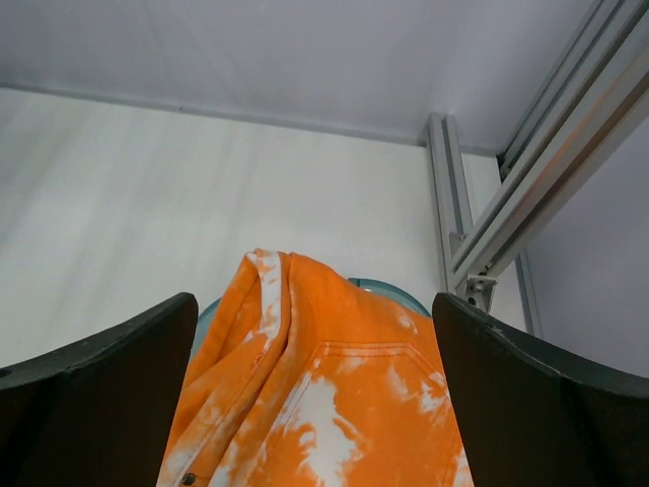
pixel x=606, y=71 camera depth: 25 cm.
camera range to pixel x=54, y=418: 7 cm.
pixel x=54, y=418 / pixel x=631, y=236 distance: 49 cm.
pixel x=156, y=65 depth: 62 cm.
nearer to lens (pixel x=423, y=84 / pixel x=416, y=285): Pixel x=416, y=285.
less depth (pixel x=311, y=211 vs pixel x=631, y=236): Pixel x=631, y=236.
